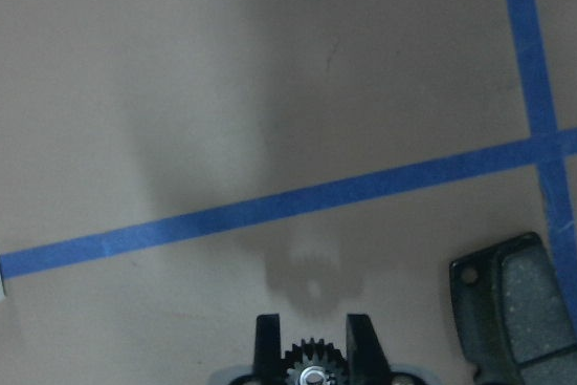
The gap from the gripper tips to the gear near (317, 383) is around 0.5 in.
